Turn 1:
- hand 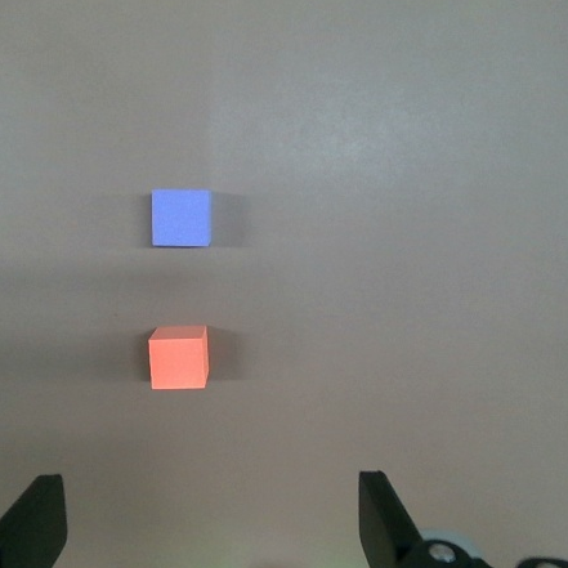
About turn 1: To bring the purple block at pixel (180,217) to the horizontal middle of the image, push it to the right.
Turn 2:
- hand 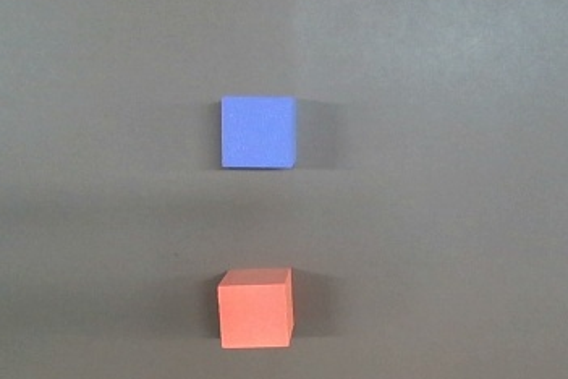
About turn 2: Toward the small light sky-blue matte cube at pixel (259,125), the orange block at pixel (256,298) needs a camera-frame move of 1 centimeter to the right, 15 centimeters up and 3 centimeters back.
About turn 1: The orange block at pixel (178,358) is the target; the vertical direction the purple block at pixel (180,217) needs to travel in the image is down.
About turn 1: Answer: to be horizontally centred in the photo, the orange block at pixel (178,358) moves right.
